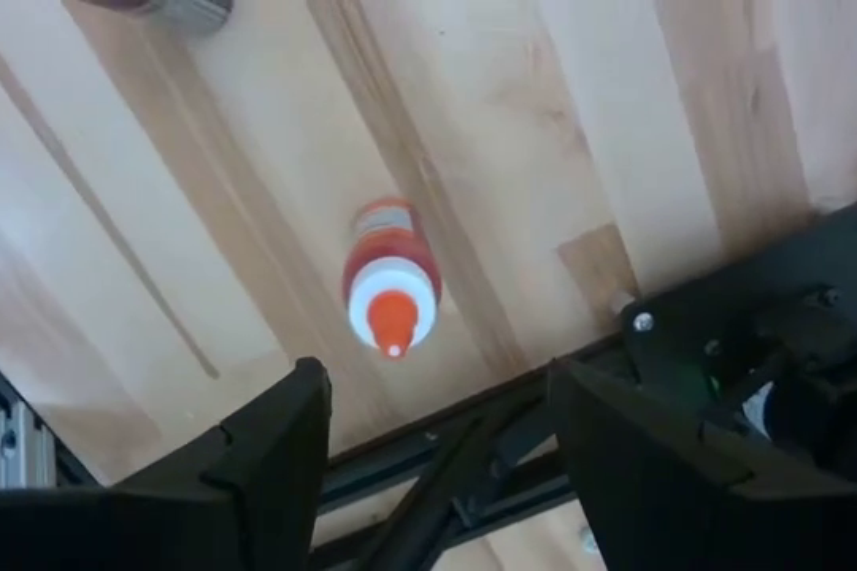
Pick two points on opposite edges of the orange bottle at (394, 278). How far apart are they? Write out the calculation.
Actual size ~ 3.2 cm
Opposite edges: (343, 278), (440, 278)
Apparent size = 440 - 343 = 97 px
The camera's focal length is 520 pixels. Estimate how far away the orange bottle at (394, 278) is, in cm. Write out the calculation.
Distance from the camera = focal length * actual size / apparent size = 520 * 3.2 / 97 = 17.2 cm
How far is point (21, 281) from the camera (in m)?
0.254
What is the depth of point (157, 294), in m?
0.258
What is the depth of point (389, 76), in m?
0.224
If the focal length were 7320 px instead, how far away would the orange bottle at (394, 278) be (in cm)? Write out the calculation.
Distance from the camera = focal length * actual size / apparent size = 7320 * 3.2 / 97 = 241.5 cm
